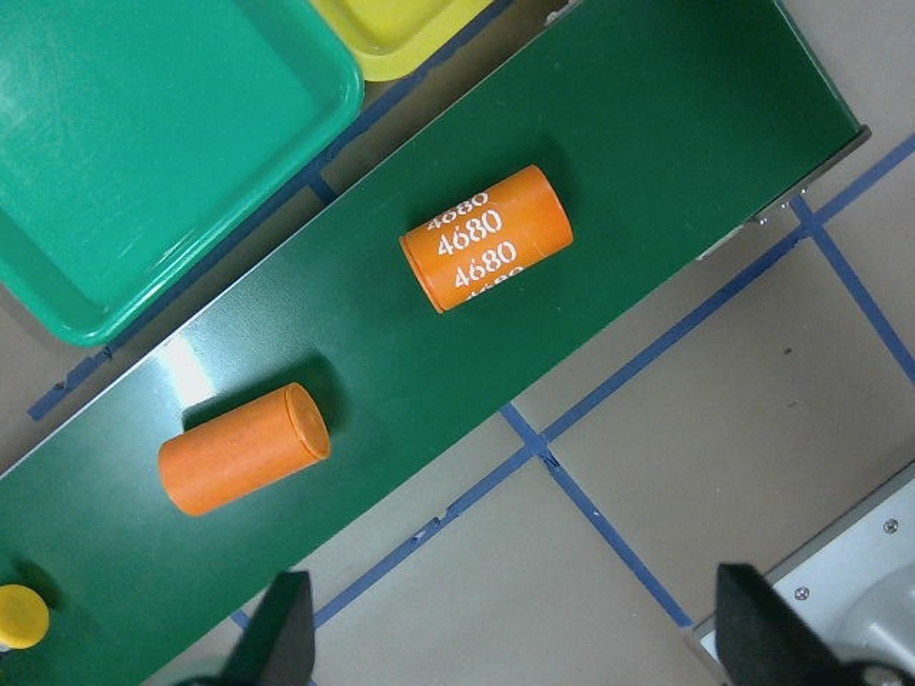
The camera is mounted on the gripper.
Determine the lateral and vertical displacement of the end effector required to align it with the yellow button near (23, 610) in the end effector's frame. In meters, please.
0.267 m left, 0.118 m down

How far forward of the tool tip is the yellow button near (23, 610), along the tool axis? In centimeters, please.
21.4 cm

